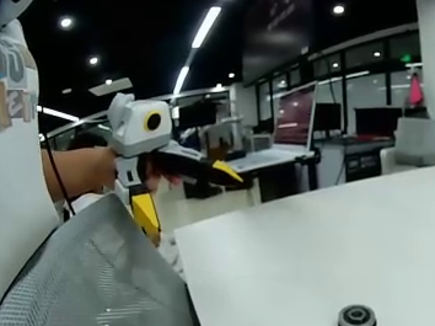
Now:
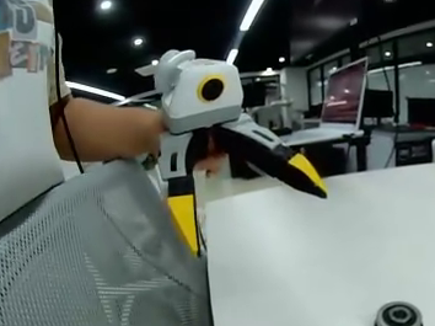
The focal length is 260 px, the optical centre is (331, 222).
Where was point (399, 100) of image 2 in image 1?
[347, 111]
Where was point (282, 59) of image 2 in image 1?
[231, 75]
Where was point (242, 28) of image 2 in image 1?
[194, 46]
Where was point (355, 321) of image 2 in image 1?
[321, 322]
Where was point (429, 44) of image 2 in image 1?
[376, 54]
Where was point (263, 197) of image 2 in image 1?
[226, 220]
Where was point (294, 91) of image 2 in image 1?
[243, 107]
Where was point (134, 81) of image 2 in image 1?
[88, 101]
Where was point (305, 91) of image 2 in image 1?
[254, 106]
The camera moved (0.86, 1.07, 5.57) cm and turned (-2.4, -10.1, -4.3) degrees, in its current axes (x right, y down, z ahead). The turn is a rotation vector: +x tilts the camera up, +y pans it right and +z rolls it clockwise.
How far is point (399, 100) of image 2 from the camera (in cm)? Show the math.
Match in image 1: (347, 111)
Lens distortion: too large to triangulate
Depth ≈ 360.6 cm
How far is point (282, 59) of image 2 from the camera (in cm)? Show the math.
Match in image 1: (231, 75)
Lens distortion: too large to triangulate
Depth ≈ 423.7 cm
